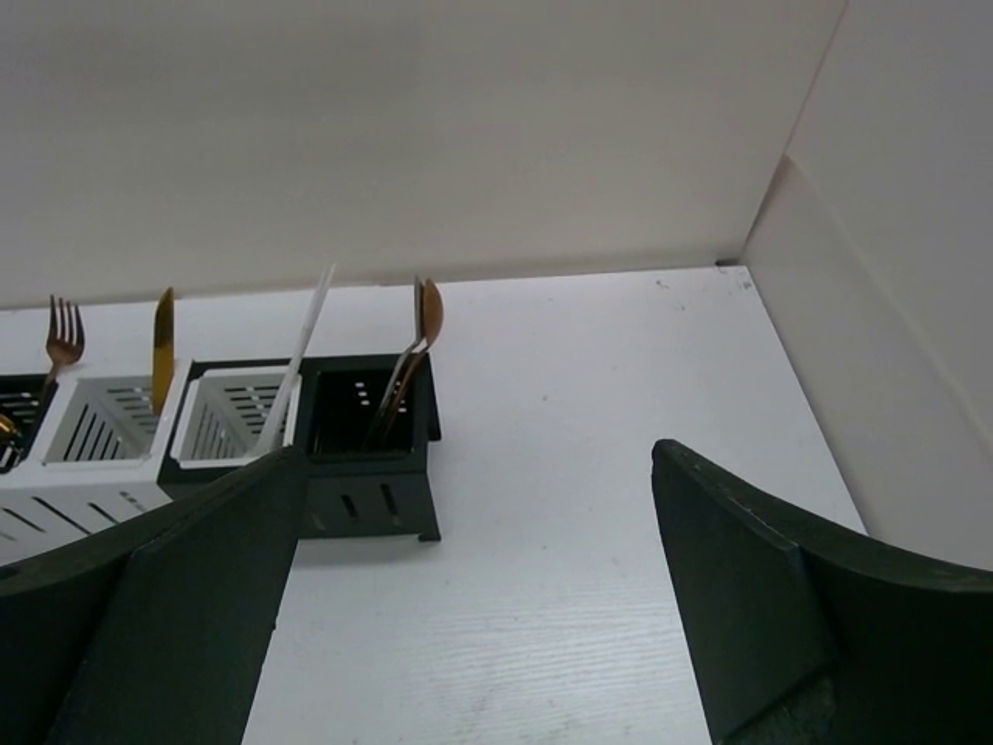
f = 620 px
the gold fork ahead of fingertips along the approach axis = 9.3 inches
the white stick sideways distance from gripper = left: 6.8 inches
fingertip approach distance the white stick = 7.5 inches
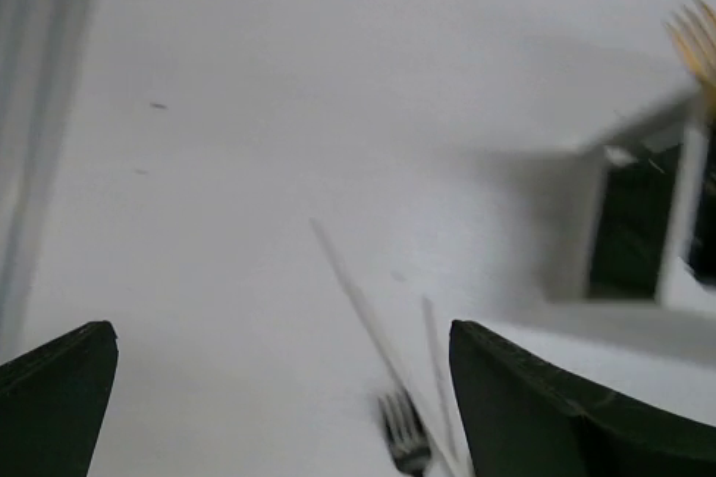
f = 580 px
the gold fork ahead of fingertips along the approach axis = 5.5 inches
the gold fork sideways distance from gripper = right: 7.0 inches
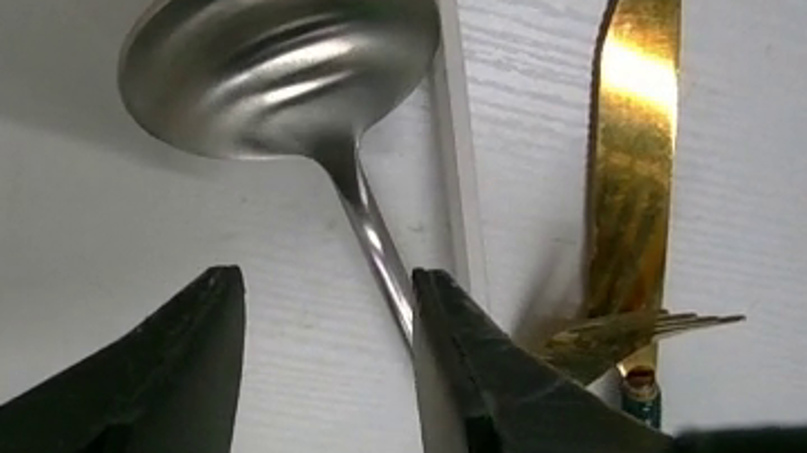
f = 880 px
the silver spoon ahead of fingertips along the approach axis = 0.7 inches
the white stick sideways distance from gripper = right: 0.9 inches
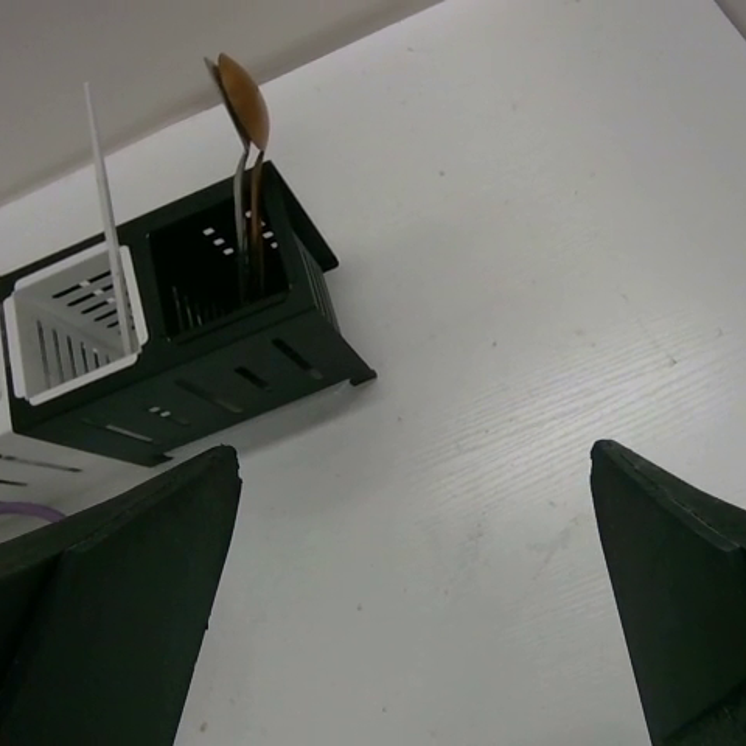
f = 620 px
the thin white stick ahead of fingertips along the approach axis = 9.0 inches
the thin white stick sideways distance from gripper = left: 6.9 inches
